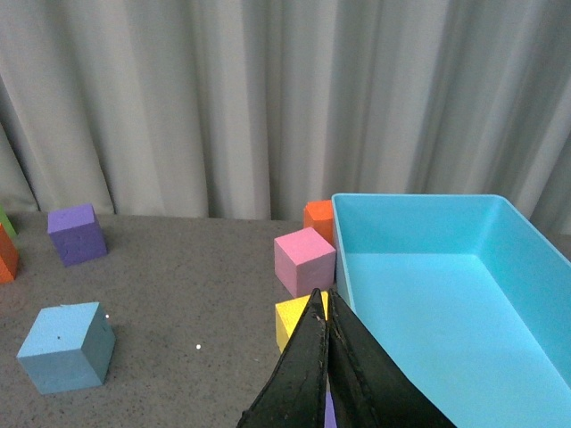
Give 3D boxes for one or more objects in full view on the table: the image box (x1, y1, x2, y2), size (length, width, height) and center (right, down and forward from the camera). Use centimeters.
- light blue cube: [17, 302, 115, 394], [6.1, 5.5, 6.5], [-21.6, 13.9, 35.8] cm

